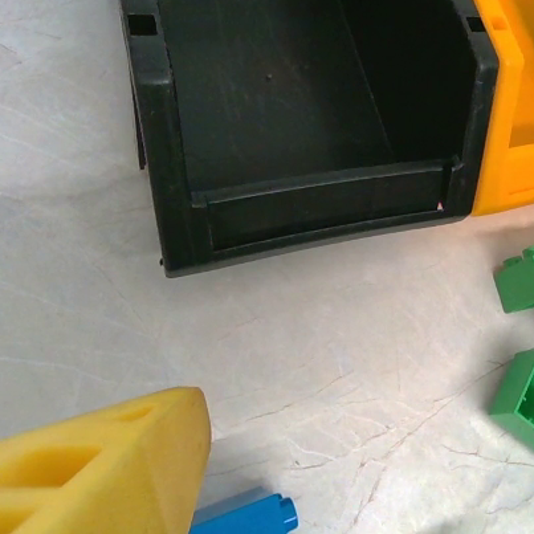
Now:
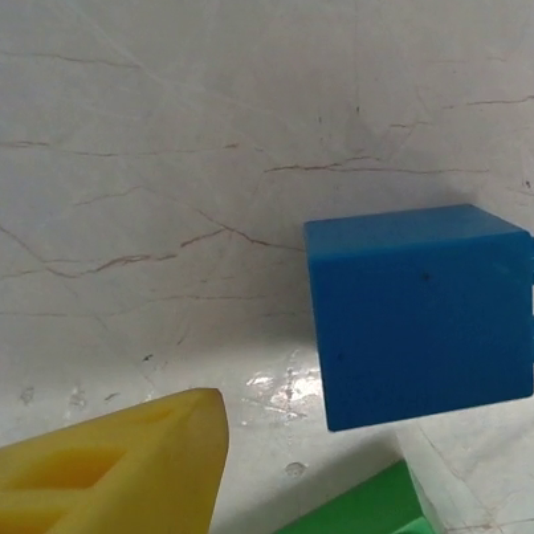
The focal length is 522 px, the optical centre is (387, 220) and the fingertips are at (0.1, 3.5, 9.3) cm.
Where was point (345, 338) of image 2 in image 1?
out of view
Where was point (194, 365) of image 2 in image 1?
out of view
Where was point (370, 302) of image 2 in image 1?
out of view
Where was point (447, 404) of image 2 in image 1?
out of view
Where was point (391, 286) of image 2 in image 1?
out of view
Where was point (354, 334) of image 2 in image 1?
out of view
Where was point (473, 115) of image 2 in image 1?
[251, 427]
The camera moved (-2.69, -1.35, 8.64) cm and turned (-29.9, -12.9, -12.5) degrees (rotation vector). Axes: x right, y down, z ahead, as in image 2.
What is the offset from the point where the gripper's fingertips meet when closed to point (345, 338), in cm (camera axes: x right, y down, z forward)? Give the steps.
Match in image 1: out of view, so can't triangulate
Estimated depth ≈ 8.7 cm
Right of the camera = (x - centre x) × depth / focal length = (345 - 387) × 8.7 / 522 = -0.7 cm
Down from the camera = (y - centre y) × depth / focal length = (338 - 220) × 8.7 / 522 = 2.0 cm
Offset = (right, down, depth) - fingertips = (-0.7, 2.0, 8.7) - (0.1, 3.5, 9.3) = (-0.8, -1.5, -0.6) cm
Between the fingers? maybe
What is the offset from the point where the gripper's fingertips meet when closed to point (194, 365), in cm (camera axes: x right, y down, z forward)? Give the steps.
Match in image 1: out of view, so can't triangulate
Estimated depth ≈ 11.5 cm
Right of the camera = (x - centre x) × depth / focal length = (194 - 387) × 11.5 / 522 = -4.3 cm
Down from the camera = (y - centre y) × depth / focal length = (365 - 220) × 11.5 / 522 = 3.2 cm
Offset = (right, down, depth) - fingertips = (-4.3, 3.2, 11.5) - (0.1, 3.5, 9.3) = (-4.4, -0.3, 2.2) cm
Between the fingers? no
